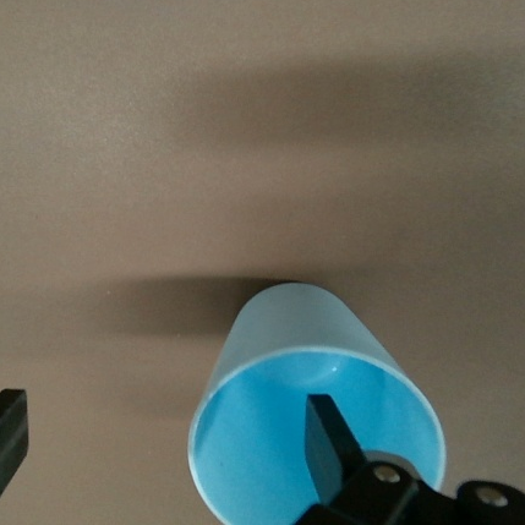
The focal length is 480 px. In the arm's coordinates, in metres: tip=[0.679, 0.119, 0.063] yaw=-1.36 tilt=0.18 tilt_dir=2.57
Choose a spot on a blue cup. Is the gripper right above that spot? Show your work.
Blue cup: pixel (297, 344)
Spot straight below the gripper: (193, 335)
Gap right in the picture: about 0.043 m
Gap up in the picture: about 0.034 m
Picture right, in the arm's axes = (cos(yaw), sin(yaw)) = (cos(-1.36), sin(-1.36)) = (0.209, -0.978)
Picture up, in the arm's axes = (-sin(yaw), cos(yaw)) = (0.978, 0.209)
Move = gap right * picture right + gap up * picture up = 0.043 * (0.209, -0.978) + 0.034 * (0.978, 0.209) = (0.042, -0.035) m
New position = tip + move = (0.679, 0.119) + (0.042, -0.035) = (0.721, 0.084) m
Distance to move = sqrt(0.042^2 + (-0.035)^2) = 0.055 m
Lined up (within 0.02 m)? 0.055 >= 0.02, so no
